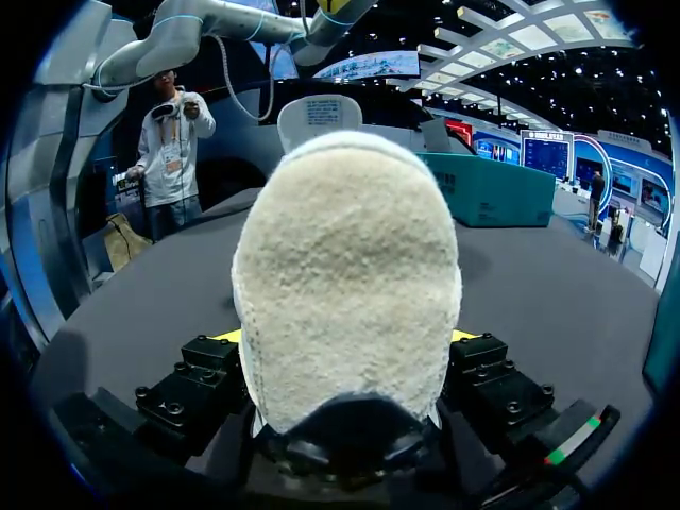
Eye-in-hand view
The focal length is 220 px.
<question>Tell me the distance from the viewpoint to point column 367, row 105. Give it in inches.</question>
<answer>90.8 in.</answer>
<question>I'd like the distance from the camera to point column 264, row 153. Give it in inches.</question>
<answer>92.3 in.</answer>
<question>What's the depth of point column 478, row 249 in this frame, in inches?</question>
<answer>11.7 in.</answer>
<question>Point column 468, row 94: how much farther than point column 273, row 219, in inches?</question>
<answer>182.5 in.</answer>
